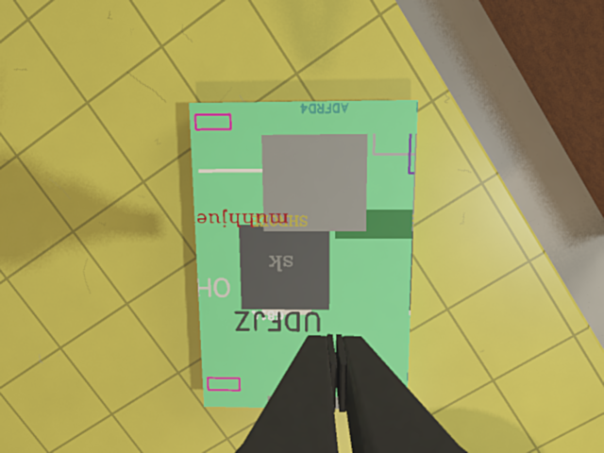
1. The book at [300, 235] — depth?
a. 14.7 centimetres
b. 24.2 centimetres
b.
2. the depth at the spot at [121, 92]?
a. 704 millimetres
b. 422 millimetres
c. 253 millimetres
c.
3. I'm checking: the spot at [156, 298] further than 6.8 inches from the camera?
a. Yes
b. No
a.
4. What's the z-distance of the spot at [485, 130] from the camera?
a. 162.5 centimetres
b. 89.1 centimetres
b.
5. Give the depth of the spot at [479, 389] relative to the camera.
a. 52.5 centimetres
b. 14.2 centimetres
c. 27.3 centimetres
c.
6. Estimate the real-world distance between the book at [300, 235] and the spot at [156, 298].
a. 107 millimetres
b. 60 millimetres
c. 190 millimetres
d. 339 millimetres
a.
